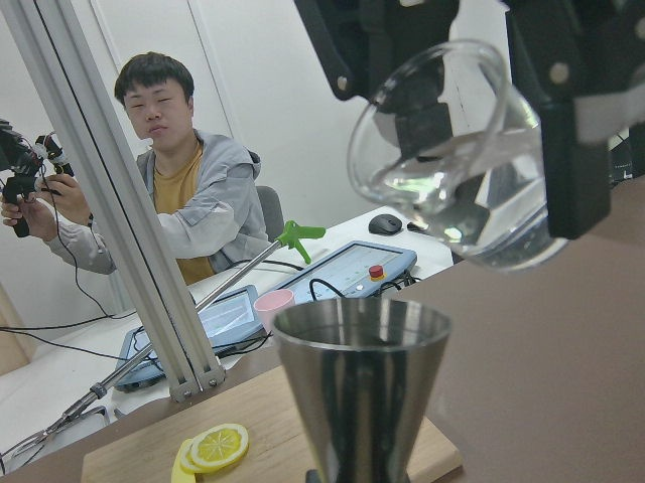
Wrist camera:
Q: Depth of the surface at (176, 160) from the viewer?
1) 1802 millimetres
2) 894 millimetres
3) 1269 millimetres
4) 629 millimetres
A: 3
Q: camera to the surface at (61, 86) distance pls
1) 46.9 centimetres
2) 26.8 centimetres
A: 1
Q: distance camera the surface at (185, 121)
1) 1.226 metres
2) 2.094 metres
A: 1
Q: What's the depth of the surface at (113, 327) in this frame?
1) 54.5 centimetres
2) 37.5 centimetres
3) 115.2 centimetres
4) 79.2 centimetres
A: 3
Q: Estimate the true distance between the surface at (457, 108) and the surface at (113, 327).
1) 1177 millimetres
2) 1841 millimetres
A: 1
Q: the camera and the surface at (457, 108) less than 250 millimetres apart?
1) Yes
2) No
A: 1
